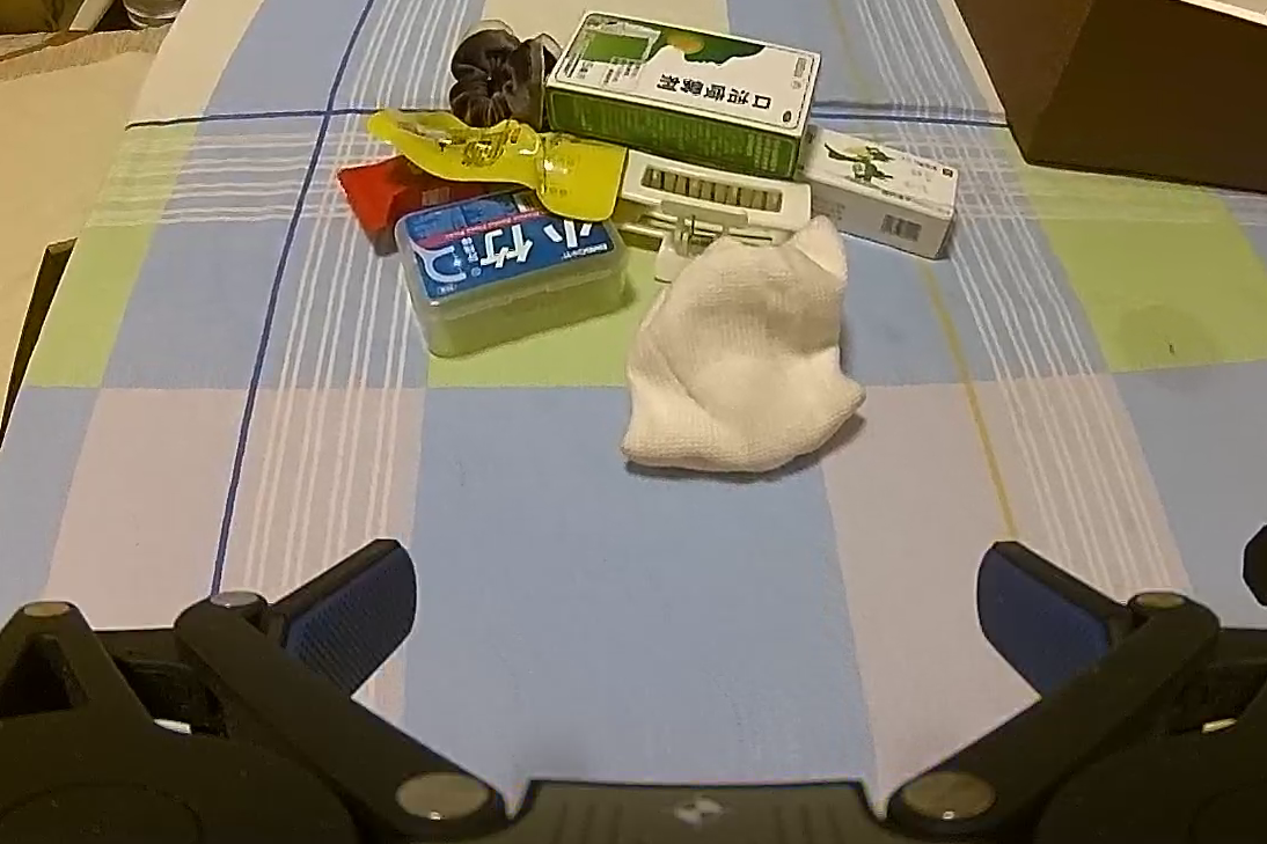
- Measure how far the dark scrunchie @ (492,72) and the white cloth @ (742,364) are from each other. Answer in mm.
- Around 203 mm.
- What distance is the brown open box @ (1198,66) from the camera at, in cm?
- The camera is 38.4 cm from the brown open box @ (1198,66).
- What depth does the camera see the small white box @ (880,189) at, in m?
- That's 0.379 m.
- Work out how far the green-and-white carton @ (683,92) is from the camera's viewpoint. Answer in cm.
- It's 36.0 cm away.
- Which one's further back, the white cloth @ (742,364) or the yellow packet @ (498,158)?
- The yellow packet, I'd say.
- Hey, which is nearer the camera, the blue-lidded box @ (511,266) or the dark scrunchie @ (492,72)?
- The blue-lidded box.
